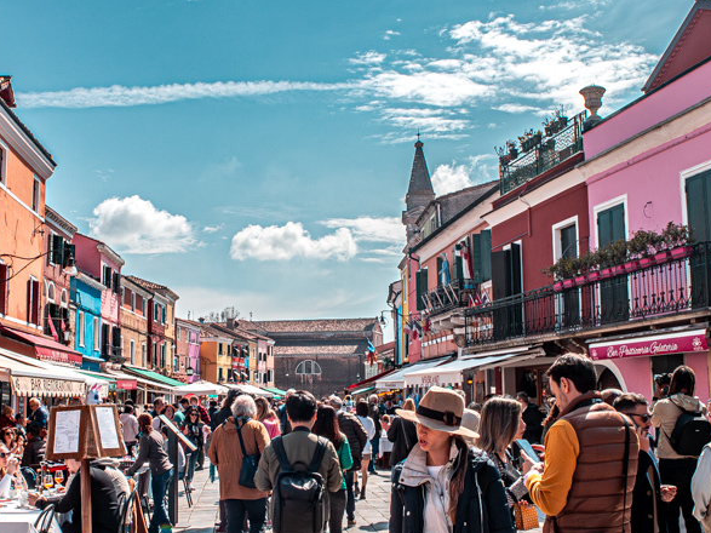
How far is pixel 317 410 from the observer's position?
6902mm

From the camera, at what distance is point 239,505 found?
799 cm

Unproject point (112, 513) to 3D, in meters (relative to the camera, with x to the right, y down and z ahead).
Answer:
(-2.05, 2.07, 7.34)

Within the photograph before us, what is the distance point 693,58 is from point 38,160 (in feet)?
56.7

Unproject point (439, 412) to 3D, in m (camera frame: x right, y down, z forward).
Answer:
(0.34, 0.59, 3.62)

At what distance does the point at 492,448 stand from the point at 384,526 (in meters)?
7.28

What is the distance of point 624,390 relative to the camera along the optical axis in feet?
18.9

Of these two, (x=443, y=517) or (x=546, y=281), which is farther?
(x=546, y=281)

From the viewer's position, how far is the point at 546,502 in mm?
3793

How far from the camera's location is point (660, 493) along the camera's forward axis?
5.54 metres

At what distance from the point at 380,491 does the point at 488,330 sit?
26.5 feet

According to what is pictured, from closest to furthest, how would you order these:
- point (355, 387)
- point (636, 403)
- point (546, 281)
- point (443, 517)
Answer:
point (443, 517), point (636, 403), point (546, 281), point (355, 387)

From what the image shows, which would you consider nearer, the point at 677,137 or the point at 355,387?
the point at 677,137

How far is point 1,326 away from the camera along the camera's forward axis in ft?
68.7

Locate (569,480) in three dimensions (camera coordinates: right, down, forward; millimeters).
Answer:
(893, 895, 3767)

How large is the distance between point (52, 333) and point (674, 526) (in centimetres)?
2493

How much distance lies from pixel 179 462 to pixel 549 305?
874cm

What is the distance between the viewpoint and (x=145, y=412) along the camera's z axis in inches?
449

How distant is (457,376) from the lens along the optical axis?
58.6 ft

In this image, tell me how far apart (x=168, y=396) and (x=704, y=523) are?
144 feet

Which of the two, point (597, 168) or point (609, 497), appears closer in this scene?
point (609, 497)

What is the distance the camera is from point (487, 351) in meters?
22.2

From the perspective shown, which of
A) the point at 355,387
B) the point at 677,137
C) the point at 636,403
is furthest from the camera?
the point at 355,387
